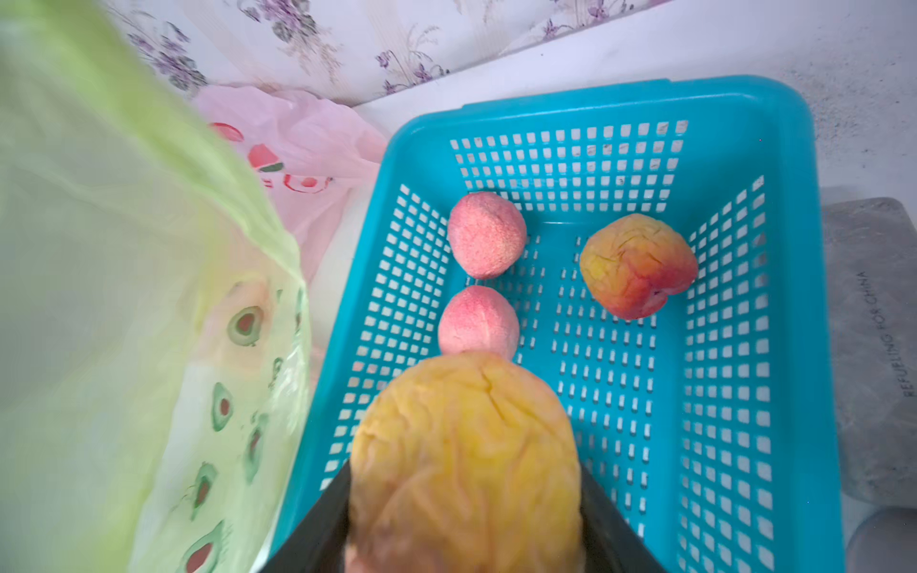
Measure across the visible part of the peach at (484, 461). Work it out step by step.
Actual size ≈ 5.5 cm
Opposite edges: (349, 461), (578, 461)
Apparent size = 578 - 349 = 229 px
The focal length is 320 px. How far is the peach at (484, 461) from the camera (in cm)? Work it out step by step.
Distance from the camera = focal length * actual size / apparent size = 320 * 5.5 / 229 = 7.7 cm
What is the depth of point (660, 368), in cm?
24.1
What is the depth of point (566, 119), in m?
0.229
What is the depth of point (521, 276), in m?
0.304
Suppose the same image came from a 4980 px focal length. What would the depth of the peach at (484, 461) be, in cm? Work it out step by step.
Distance from the camera = focal length * actual size / apparent size = 4980 * 5.5 / 229 = 119.6 cm
